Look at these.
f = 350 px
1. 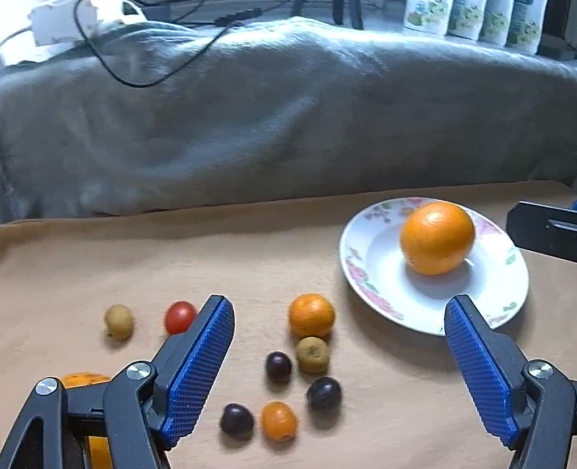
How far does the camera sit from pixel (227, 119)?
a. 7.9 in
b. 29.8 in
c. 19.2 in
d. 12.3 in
d

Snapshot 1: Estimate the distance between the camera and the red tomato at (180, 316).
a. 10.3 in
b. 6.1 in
a

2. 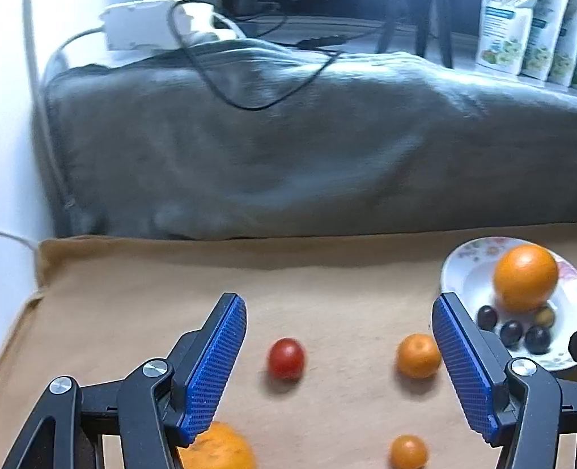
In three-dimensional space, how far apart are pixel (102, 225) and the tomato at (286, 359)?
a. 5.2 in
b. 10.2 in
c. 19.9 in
b

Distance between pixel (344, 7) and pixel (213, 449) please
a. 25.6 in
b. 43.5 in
b

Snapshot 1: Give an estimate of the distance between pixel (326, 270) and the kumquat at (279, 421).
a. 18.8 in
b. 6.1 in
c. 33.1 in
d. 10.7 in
b

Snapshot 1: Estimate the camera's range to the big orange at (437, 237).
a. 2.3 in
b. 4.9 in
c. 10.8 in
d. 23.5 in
c

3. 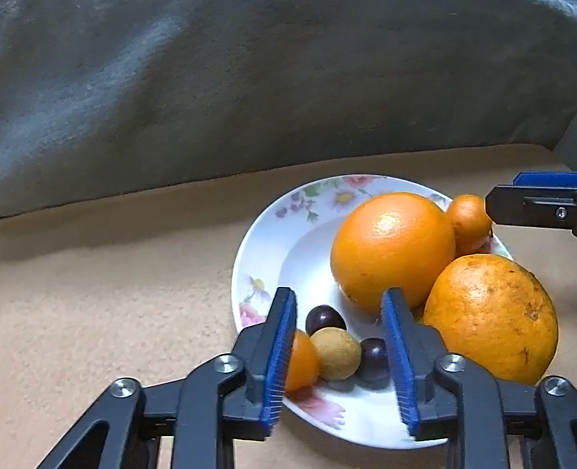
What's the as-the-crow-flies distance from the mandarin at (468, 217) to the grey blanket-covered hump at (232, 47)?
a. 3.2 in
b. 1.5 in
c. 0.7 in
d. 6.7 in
d

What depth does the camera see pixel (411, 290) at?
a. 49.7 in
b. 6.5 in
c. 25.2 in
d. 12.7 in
b

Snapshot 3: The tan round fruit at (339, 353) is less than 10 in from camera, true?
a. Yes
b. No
a

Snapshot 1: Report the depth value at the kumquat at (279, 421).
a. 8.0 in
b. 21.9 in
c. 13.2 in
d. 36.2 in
a

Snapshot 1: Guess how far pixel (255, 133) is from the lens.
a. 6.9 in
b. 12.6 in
b

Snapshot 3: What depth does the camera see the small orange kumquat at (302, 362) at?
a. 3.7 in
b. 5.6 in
b

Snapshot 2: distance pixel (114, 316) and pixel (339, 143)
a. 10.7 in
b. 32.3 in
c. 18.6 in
a

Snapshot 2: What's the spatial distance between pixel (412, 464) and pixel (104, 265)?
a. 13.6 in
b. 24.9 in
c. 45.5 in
a

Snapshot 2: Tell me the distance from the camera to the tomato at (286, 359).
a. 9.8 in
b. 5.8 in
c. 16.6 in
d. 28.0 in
a

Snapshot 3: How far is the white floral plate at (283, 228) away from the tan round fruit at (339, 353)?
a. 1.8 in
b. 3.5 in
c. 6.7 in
b

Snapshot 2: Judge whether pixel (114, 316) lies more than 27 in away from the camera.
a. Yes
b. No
b

